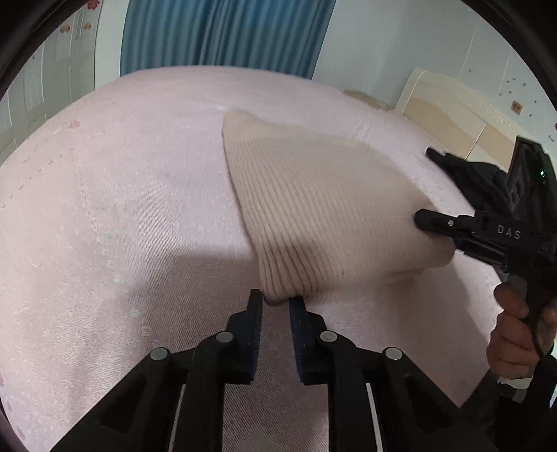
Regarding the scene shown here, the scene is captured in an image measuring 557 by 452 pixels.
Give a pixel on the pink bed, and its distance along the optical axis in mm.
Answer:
(121, 194), 179 mm

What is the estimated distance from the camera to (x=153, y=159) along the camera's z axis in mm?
227

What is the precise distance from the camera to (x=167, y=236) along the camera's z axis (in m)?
0.160

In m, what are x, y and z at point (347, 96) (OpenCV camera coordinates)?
(0.463, -0.927, 1.096)

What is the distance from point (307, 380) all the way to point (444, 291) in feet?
0.714

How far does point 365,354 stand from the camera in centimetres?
6.8

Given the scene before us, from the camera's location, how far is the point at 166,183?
0.665ft

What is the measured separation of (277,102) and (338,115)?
0.208 metres

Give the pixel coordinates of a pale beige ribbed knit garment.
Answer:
(313,208)

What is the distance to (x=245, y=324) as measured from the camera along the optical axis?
84 millimetres

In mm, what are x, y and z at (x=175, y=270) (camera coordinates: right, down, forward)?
(-73, 22, 144)

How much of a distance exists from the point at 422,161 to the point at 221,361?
0.750 metres

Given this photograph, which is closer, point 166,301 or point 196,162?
point 166,301

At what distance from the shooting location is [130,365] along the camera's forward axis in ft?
0.309

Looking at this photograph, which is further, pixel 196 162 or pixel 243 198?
pixel 196 162

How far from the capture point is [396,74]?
138.7cm

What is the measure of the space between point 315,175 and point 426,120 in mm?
1727

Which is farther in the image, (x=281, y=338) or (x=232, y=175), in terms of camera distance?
(x=232, y=175)

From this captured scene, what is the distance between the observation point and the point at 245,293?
148mm
